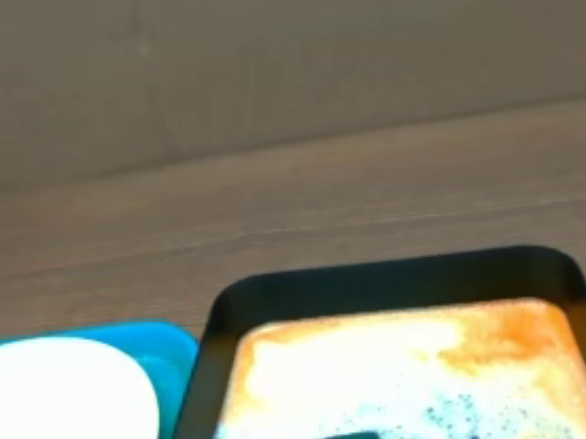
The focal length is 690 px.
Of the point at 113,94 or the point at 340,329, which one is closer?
the point at 340,329

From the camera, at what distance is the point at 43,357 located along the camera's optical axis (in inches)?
16.04

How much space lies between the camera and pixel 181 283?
480 mm

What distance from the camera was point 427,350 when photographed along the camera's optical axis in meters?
0.36

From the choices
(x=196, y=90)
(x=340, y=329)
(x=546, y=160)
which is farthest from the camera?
(x=196, y=90)

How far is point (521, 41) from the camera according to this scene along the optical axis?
1.919 ft

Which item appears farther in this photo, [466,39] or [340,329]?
[466,39]

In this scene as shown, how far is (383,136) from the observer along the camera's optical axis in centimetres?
62.2

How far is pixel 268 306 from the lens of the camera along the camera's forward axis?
0.40 metres

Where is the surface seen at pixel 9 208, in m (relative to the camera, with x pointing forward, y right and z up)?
(0.647, -0.266, 0.011)

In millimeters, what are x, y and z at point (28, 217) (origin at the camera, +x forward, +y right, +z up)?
(625, -239, 3)

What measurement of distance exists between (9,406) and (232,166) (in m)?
0.30

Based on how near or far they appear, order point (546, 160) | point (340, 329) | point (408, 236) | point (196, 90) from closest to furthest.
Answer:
point (340, 329) < point (408, 236) < point (546, 160) < point (196, 90)

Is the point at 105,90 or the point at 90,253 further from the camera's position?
the point at 105,90

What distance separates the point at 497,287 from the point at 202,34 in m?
0.34

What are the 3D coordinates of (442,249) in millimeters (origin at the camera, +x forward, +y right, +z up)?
(456, 98, -19)

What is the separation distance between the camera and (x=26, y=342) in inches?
16.36

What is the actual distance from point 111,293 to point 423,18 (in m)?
0.34

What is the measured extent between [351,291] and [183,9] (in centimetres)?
31.4

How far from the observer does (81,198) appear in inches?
24.97

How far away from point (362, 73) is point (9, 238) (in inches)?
13.30

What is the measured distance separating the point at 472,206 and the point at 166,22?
30.2 cm

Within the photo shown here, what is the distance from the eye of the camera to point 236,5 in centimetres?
57.6
